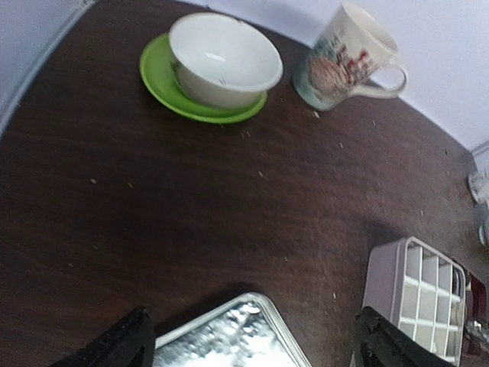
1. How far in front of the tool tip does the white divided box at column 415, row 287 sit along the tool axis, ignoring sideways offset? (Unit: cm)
~11 cm
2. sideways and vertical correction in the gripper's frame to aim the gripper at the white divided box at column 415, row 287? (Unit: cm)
right: 18 cm, down: 11 cm
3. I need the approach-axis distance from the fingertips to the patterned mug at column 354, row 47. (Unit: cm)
~23 cm
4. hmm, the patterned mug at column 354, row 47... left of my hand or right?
right
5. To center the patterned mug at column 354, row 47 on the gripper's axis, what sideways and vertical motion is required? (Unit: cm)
right: 11 cm, up: 13 cm
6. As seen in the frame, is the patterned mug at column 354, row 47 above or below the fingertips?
above
